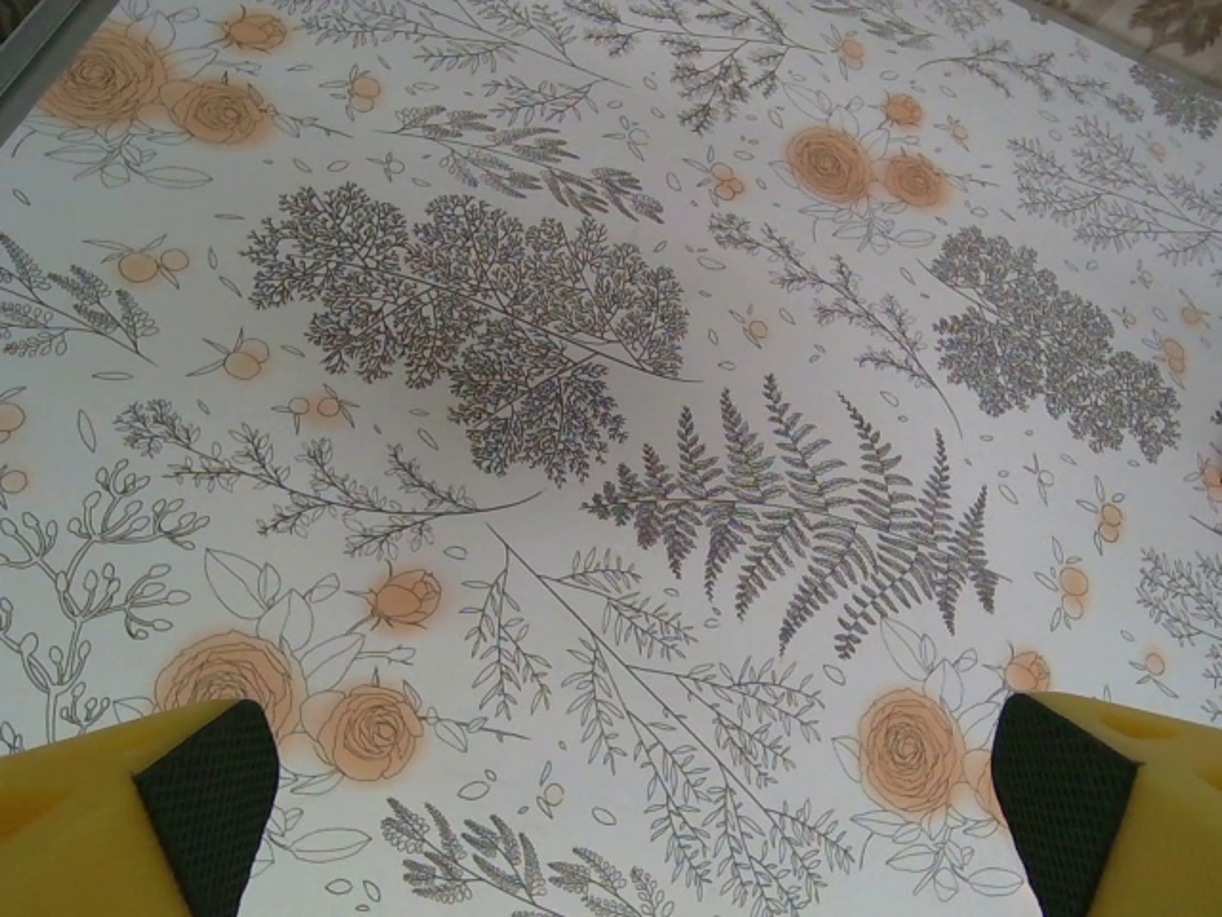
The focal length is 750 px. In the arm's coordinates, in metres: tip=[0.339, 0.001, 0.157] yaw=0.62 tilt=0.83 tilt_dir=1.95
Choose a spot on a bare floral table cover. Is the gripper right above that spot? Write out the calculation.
Bare floral table cover: at (571, 384)
Where the gripper would land: (512, 732)
Error right in the image ≈ 0.017 m
Error up in the image ≈ 0.115 m
Image right, in the arm's axes = (cos(yaw), sin(yaw)) = (cos(0.62), sin(0.62)) = (0.814, 0.581)
Image up, in the arm's axes = (-sin(yaw), cos(yaw)) = (-0.581, 0.814)
Move = error right × image right + error up × image up = 0.017 × (0.814, 0.581) + 0.115 × (-0.581, 0.814) = (-0.053, 0.103) m
Goal = tip + move = (0.339, 0.001) + (-0.053, 0.103) = (0.286, 0.104) m
Length of the move = √((-0.053)² + 0.103²) = 0.116 m
Lined up (within 0.02 m)? 0.116 ≥ 0.02, so no
